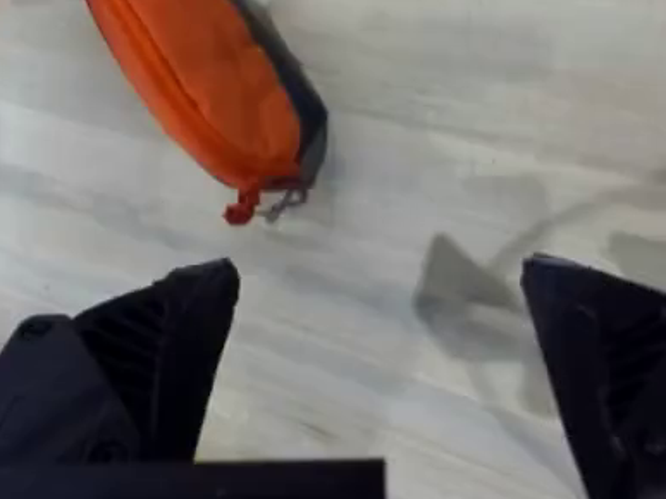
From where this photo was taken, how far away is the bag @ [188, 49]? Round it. Roughly 13 in.
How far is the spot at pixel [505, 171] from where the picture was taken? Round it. The depth is 14 in.
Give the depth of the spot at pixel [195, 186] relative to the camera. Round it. About 17 in.
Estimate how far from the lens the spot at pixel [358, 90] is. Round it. That's 15 in.
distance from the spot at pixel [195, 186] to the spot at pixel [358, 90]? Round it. Somewhere around 5 in.
